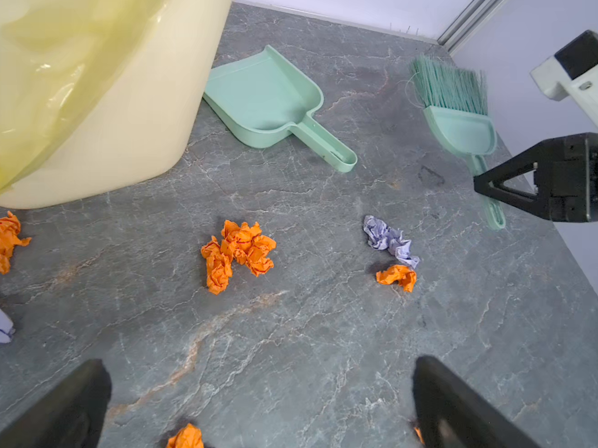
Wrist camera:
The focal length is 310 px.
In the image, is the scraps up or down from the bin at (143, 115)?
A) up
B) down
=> B
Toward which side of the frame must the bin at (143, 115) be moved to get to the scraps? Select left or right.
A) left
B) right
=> B
